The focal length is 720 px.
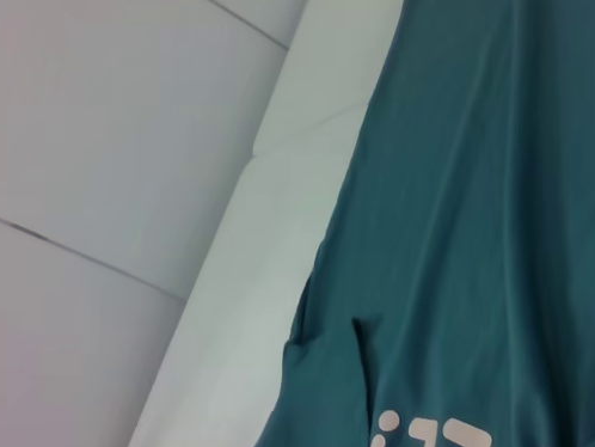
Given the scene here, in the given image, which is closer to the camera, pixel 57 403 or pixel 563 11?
pixel 563 11

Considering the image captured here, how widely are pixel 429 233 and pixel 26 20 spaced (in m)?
0.681

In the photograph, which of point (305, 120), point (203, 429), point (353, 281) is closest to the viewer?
point (353, 281)

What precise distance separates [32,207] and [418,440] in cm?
68.9

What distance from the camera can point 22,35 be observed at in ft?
3.087

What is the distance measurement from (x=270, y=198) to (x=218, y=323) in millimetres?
157

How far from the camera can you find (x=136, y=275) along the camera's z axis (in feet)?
3.316

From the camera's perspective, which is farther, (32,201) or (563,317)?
(32,201)

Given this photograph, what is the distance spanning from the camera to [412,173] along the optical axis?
1.844 feet

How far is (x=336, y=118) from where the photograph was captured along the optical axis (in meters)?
0.785

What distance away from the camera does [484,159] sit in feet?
1.590

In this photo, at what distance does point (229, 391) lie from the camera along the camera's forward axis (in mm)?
699

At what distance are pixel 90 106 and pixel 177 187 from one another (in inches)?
6.14

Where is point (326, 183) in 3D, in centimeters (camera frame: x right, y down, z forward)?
(2.9, -4.0, 72.6)

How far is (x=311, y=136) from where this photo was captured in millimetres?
827

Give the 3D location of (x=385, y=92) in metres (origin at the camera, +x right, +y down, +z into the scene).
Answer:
(0.081, -0.121, 0.671)

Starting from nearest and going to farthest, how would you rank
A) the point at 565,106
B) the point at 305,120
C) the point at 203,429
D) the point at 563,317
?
the point at 563,317 < the point at 565,106 < the point at 203,429 < the point at 305,120

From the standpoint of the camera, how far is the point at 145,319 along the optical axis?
1014mm

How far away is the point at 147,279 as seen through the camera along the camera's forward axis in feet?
3.334

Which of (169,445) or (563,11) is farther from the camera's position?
(169,445)

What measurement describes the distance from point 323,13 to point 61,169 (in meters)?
0.408

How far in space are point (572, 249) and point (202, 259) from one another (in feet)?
2.384

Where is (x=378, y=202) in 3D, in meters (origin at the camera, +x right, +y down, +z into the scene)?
(0.066, -0.017, 0.590)
